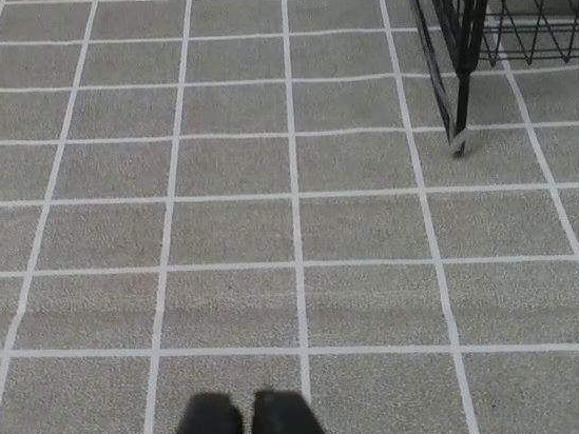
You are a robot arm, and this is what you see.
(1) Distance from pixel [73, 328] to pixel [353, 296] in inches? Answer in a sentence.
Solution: The 3D distance between pixel [353, 296] and pixel [73, 328] comes to 3.8 inches.
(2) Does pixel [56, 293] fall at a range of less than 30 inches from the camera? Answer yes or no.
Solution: yes
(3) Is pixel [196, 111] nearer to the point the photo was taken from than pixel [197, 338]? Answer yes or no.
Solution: no
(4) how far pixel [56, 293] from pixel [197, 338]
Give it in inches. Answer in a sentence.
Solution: Taking depth into account, pixel [56, 293] and pixel [197, 338] are 2.2 inches apart.
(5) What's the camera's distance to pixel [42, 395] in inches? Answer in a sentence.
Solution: In this image, the depth of pixel [42, 395] is roughly 11.8 inches.
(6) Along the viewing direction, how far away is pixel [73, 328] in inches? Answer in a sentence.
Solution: Pixel [73, 328] appears at a camera distance of 12.6 inches.
